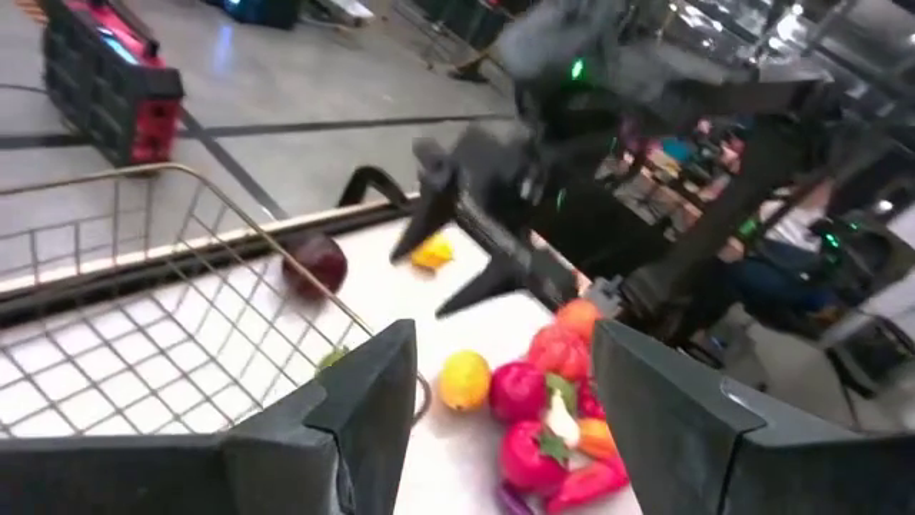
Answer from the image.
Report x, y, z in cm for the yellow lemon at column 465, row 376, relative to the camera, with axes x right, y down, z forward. [0.3, 11.9, 48.2]
